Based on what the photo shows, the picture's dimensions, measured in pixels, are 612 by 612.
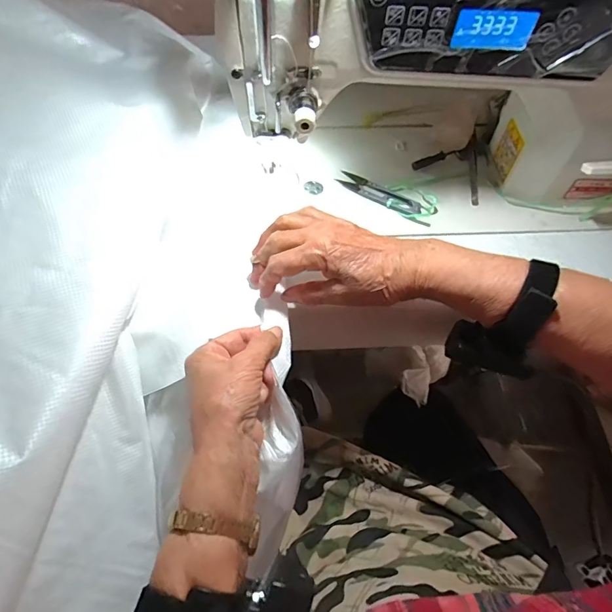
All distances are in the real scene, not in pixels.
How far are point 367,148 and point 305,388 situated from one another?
530mm

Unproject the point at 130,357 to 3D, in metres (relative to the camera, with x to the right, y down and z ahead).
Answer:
(-0.146, 0.043, 0.347)

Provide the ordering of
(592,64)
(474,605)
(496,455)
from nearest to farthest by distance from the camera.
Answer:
(474,605)
(592,64)
(496,455)

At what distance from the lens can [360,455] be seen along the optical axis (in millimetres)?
480

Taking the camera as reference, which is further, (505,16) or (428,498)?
(428,498)

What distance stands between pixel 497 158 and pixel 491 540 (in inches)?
15.69

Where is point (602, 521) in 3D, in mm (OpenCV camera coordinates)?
(595, 433, 837)

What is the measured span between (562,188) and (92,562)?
534 mm

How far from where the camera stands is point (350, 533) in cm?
41.0

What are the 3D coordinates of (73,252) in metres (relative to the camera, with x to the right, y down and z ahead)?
(-0.165, -0.038, 0.297)

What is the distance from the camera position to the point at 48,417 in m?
0.25

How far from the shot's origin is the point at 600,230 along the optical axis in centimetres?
42.6

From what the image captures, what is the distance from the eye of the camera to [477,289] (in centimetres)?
31.2

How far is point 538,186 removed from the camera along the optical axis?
0.43 metres

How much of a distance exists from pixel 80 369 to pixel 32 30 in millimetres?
357

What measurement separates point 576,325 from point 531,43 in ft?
0.68

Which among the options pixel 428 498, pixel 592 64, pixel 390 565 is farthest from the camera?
pixel 428 498

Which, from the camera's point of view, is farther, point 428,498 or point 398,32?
point 428,498

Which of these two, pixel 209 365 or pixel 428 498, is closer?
pixel 209 365

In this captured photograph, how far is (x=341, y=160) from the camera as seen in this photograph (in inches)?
18.84

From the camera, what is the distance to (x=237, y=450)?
0.28m

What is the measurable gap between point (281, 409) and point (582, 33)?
349mm

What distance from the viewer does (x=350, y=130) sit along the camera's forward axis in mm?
509
